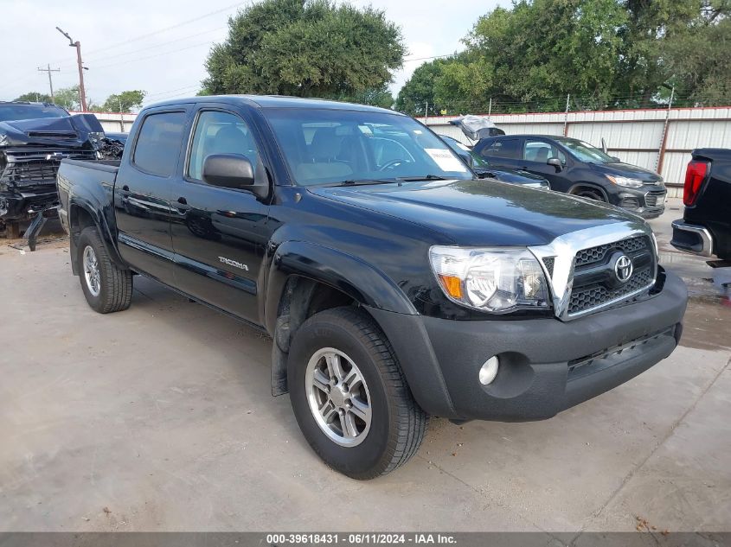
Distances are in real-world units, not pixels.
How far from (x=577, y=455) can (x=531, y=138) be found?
9008 millimetres

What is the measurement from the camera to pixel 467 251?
7.34 ft

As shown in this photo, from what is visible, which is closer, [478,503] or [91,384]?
[478,503]

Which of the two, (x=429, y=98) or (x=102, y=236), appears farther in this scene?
(x=429, y=98)

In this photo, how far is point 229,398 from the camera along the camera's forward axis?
356cm

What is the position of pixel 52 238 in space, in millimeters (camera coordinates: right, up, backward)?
(-5012, 554, -8938)

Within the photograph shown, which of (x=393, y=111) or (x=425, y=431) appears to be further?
(x=393, y=111)

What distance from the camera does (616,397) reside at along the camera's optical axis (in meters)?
3.59

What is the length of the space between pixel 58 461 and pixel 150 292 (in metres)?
3.22

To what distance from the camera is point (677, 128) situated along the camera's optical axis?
17281 millimetres

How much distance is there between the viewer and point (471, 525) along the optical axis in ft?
7.96

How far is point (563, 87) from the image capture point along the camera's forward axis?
107 ft

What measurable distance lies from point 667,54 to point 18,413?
111 feet

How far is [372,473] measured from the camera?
2590 millimetres

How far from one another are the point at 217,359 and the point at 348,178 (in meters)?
1.83

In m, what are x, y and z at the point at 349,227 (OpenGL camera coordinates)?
(-0.08, 0.21, -2.58)

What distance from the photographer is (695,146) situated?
16859 millimetres

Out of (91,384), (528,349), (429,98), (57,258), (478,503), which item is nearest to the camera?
(528,349)

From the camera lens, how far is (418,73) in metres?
74.2

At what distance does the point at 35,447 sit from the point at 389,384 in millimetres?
2012

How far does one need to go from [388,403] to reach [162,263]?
7.79ft

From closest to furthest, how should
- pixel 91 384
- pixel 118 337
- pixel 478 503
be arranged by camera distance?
pixel 478 503 → pixel 91 384 → pixel 118 337

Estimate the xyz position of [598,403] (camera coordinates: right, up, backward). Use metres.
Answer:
(1.46, -0.82, -3.51)
